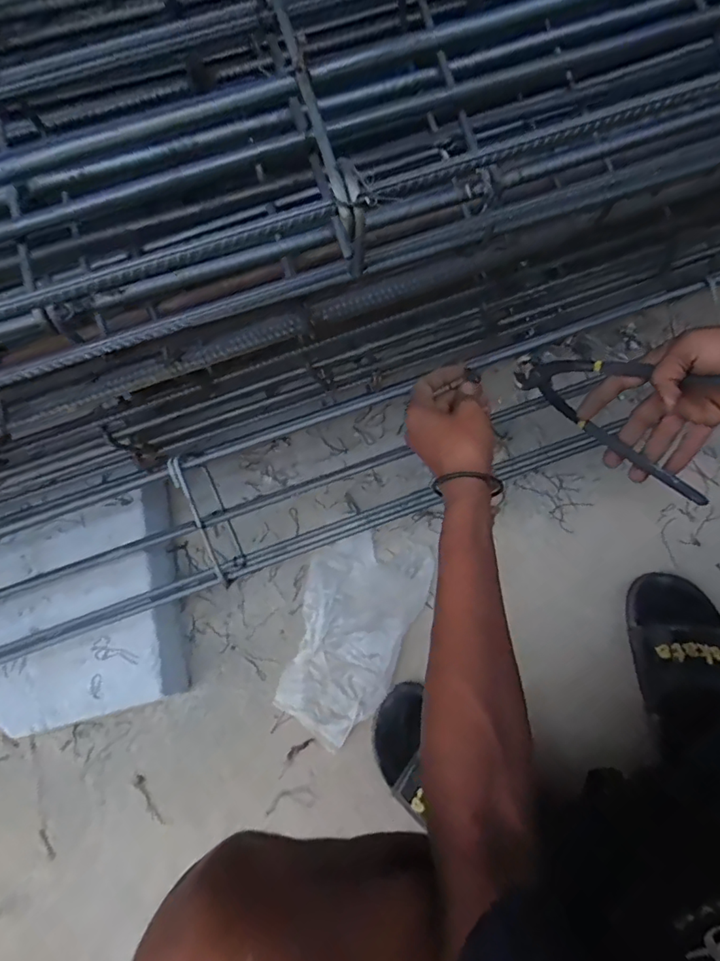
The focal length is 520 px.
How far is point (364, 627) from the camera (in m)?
0.61
